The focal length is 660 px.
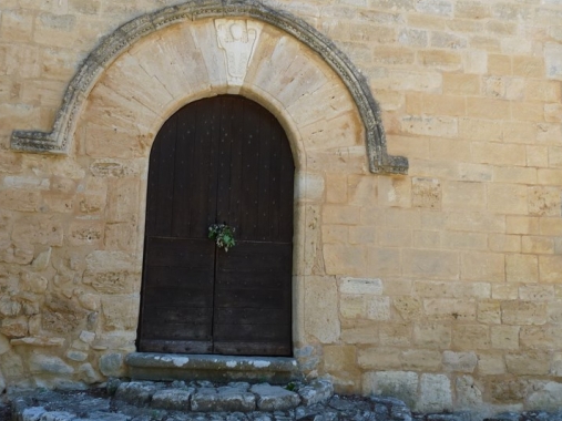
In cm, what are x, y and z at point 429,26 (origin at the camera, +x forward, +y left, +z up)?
(551, -125, 156)

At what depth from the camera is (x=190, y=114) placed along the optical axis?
5225 millimetres

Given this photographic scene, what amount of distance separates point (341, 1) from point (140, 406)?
138 inches

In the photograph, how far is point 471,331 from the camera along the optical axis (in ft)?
17.2

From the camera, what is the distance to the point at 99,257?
4.76 metres

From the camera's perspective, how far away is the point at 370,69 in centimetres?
535

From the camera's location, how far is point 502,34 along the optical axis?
18.5 ft

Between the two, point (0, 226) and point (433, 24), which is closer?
point (0, 226)

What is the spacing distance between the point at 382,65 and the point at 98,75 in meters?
2.28

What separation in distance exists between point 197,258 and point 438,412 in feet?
7.17

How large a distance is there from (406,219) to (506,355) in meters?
1.32

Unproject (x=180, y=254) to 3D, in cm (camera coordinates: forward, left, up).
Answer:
(507, 78, -34)

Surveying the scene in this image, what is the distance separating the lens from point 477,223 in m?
5.35

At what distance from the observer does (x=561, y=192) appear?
5.53m

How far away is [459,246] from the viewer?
530cm

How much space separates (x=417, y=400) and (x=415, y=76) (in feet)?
8.44

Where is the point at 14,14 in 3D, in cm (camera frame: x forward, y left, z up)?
(485, 201, 148)

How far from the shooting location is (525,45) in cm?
566

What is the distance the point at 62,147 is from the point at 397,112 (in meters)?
2.64
